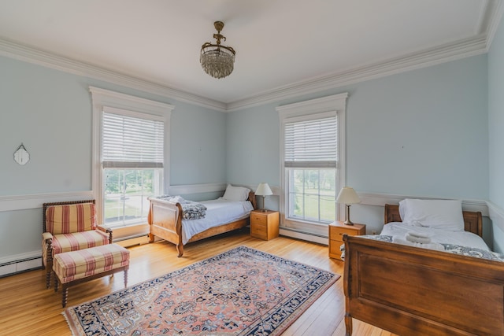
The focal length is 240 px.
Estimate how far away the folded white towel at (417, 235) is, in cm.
193.0
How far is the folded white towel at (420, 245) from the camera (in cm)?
174.9
